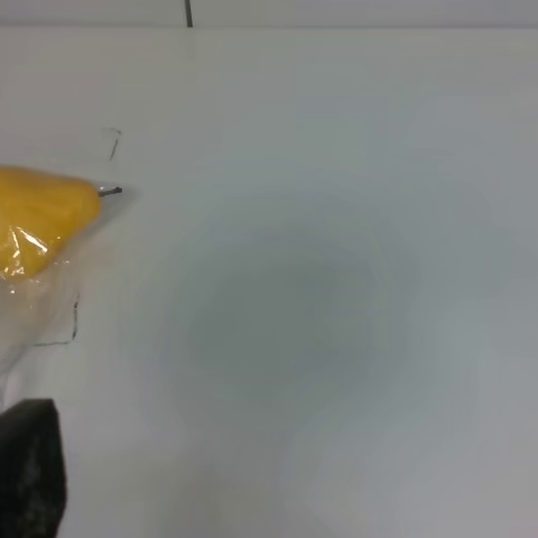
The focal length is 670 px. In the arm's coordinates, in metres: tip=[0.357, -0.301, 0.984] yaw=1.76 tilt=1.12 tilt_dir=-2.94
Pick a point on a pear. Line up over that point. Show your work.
Pear: pixel (20, 216)
Going straight down, the gripper lands: below the picture
Error right in the picture ~ -0.204 m
Error up in the picture ~ 0.297 m
Picture right, in the arm's axes = (cos(yaw), sin(yaw)) = (cos(1.76), sin(1.76)) = (-0.188, 0.982)
Picture up, in the arm's axes = (-sin(yaw), cos(yaw)) = (-0.982, -0.188)
Move = error right * picture right + error up * picture up = -0.204 * (-0.188, 0.982) + 0.297 * (-0.982, -0.188) = (-0.253, -0.256) m
New position = tip + move = (0.357, -0.301) + (-0.253, -0.256) = (0.104, -0.557) m
Distance to move = sqrt((-0.253)**2 + (-0.256)**2) = 0.360 m
Already lined up (within 0.02 m)? 0.360 >= 0.02, so no
